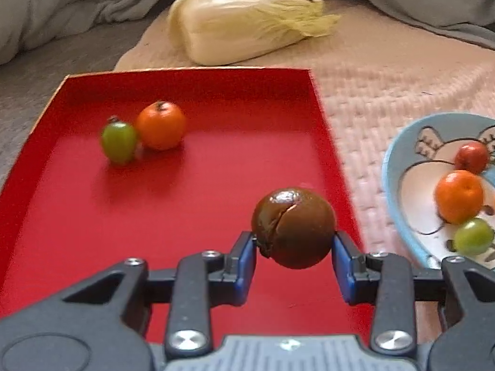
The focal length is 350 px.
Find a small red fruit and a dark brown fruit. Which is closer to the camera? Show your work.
Small red fruit: pixel (471, 157), depth ~ 26.2 cm
Dark brown fruit: pixel (293, 228), depth ~ 14.1 cm
Depths: 14.1 < 26.2
Closer: dark brown fruit
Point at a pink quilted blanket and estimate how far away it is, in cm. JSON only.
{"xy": [405, 85], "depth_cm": 36.1}
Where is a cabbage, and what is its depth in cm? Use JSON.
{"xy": [248, 23], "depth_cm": 35.2}
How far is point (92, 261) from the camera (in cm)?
19.5
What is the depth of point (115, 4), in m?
0.45
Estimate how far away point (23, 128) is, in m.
0.29
